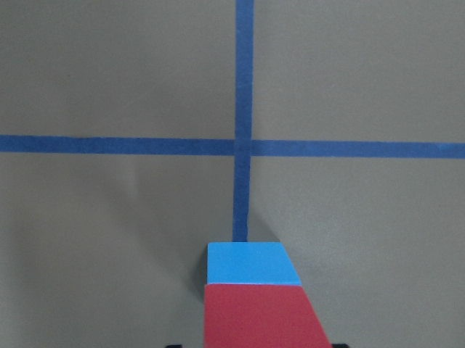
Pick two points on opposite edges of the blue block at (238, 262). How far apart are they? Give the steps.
Actual size ≈ 4.7 cm
Edge pixels: (208, 262), (291, 263)
Apparent size = √((291 - 208)² + (263 - 262)²) = 83 px
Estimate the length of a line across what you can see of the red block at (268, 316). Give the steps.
Actual size ≈ 4.9 cm
Edge pixels: (205, 316), (316, 316)
Apparent size = 316 - 205 = 111 px
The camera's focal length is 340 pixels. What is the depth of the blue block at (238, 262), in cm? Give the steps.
Distance from the camera = focal length · actual size / apparent size = 340 · 4.7 / 83 = 19.3 cm
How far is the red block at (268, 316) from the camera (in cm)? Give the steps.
Distance from the camera = focal length · actual size / apparent size = 340 · 4.9 / 111 = 15.0 cm
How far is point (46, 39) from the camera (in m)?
0.18
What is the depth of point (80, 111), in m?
0.19
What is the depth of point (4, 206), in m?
0.20
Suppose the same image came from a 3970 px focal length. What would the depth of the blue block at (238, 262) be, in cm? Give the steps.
Distance from the camera = focal length · actual size / apparent size = 3970 · 4.7 / 83 = 224.8 cm
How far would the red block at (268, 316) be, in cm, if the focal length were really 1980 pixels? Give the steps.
Distance from the camera = focal length · actual size / apparent size = 1980 · 4.9 / 111 = 87.4 cm
